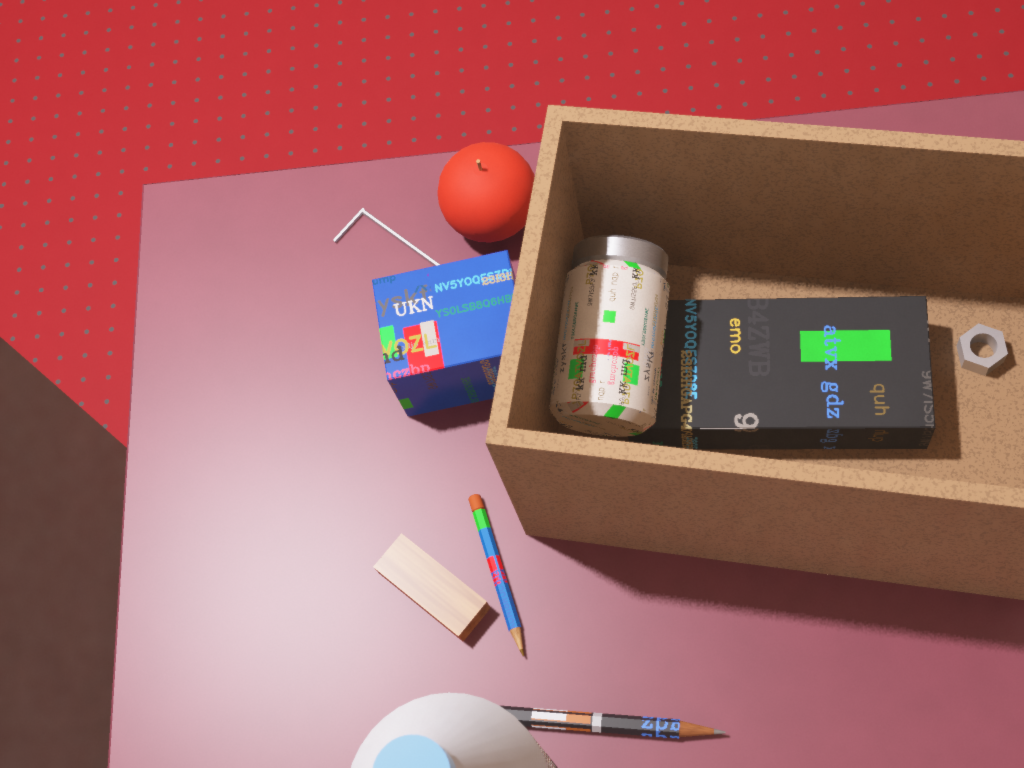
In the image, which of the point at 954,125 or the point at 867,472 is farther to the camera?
the point at 954,125

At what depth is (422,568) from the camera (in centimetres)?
87.6

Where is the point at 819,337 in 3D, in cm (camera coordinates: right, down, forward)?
(18.4, -2.8, 87.1)

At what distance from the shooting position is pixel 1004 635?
83.4cm

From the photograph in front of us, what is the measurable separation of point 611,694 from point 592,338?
210 mm

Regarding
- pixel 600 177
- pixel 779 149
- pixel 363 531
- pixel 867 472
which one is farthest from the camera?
pixel 363 531

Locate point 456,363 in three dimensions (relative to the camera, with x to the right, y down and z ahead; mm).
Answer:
(-33, -12, 870)

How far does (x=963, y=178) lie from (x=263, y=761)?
52.1 centimetres

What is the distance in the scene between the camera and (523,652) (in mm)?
862

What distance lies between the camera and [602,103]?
1706 millimetres

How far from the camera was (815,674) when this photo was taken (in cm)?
83.9

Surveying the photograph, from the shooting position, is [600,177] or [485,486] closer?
[600,177]

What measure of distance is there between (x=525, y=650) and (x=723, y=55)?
1.03 metres

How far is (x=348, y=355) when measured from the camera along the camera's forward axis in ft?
3.13

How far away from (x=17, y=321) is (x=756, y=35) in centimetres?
93.0

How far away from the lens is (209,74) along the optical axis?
1.79 m

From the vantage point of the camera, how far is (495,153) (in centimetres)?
92.9
